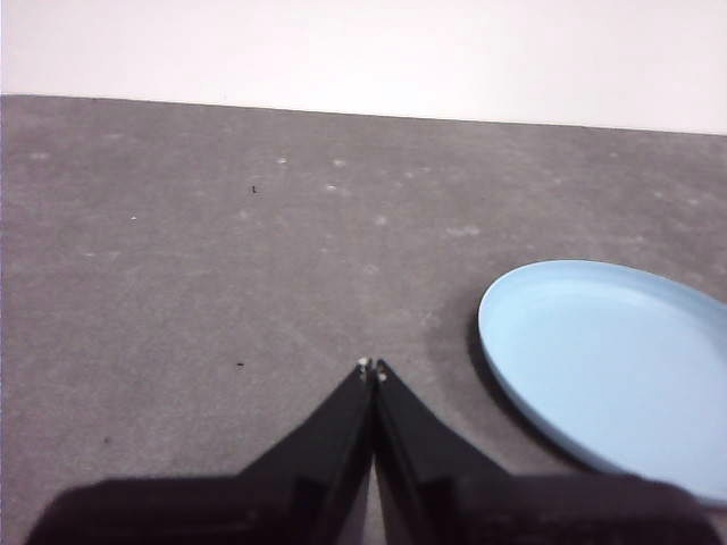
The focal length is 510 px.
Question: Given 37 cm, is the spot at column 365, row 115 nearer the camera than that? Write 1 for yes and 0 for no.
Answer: 0

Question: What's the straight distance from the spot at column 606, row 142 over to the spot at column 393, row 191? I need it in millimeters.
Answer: It comes to 418 mm.

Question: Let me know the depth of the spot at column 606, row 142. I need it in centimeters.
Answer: The depth is 78.1 cm.

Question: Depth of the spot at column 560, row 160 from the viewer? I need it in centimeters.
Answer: It's about 69.1 cm away.

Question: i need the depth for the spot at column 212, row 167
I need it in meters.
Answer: The spot at column 212, row 167 sits about 0.544 m away.

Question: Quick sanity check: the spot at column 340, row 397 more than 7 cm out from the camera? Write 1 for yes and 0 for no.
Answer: 1

